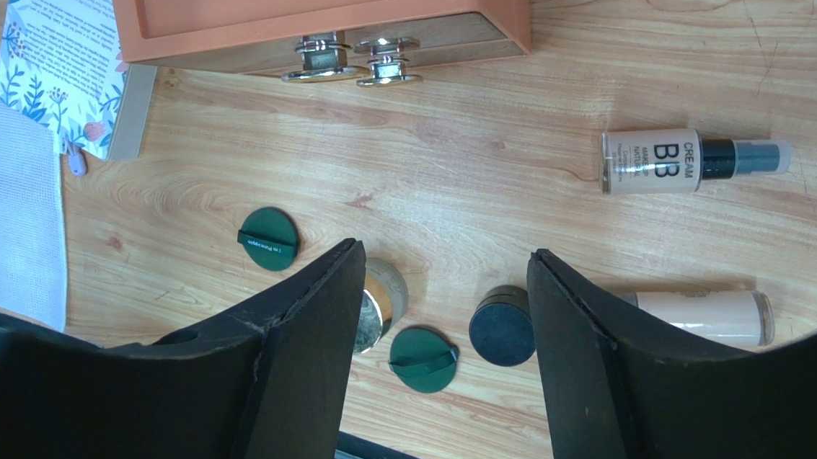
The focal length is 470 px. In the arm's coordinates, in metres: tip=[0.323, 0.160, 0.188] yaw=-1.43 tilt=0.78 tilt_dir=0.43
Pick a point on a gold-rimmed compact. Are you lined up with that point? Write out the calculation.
Gold-rimmed compact: at (385, 294)
Spot straight below the gripper: (517, 192)
Error right in the image: about -0.086 m
Error up in the image: about -0.069 m
Image right, in the arm's axes = (cos(yaw), sin(yaw)) = (cos(-1.43), sin(-1.43)) = (0.140, -0.990)
Image up, in the arm's axes = (-sin(yaw), cos(yaw)) = (0.990, 0.140)
Move = error right * image right + error up * image up = -0.086 * (0.140, -0.990) + (-0.069) * (0.990, 0.140) = (-0.080, 0.075) m
New position = tip + move = (0.323, 0.160) + (-0.080, 0.075) = (0.243, 0.235) m
Distance to move = sqrt((-0.080)^2 + 0.075^2) = 0.110 m
Lined up (within 0.02 m)? 0.110 >= 0.02, so no
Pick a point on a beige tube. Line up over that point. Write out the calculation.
Beige tube: at (706, 315)
Spot straight below the gripper: (517, 192)
Error right in the image: about 0.113 m
Error up in the image: about -0.065 m
Image right, in the arm's axes = (cos(yaw), sin(yaw)) = (cos(-1.43), sin(-1.43)) = (0.140, -0.990)
Image up, in the arm's axes = (-sin(yaw), cos(yaw)) = (0.990, 0.140)
Move = error right * image right + error up * image up = 0.113 * (0.140, -0.990) + (-0.065) * (0.990, 0.140) = (-0.049, -0.121) m
New position = tip + move = (0.323, 0.160) + (-0.049, -0.121) = (0.274, 0.039) m
Distance to move = sqrt((-0.049)^2 + (-0.121)^2) = 0.131 m
Lined up already (within 0.02 m)? 0.131 >= 0.02, so no
